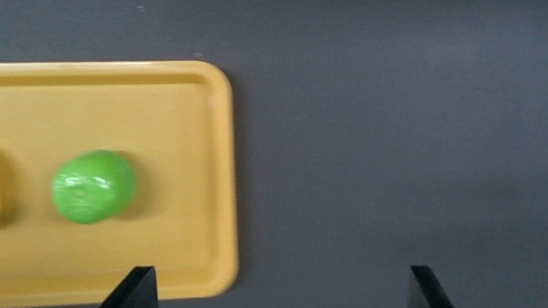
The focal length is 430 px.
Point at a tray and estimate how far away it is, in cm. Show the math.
Pixel: (30, 115)
Edges: (88, 63), (92, 302)
Size in pixels = sqrt((92 - 88)^2 + (302 - 63)^2) = 239 px
Actual size: about 26.4 cm
Distance = focal length * actual size / size in pixels = 430 * 26.4 / 239 = 47.5 cm
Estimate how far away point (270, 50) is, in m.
0.489
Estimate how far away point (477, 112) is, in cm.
51.9
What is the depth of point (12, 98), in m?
0.467
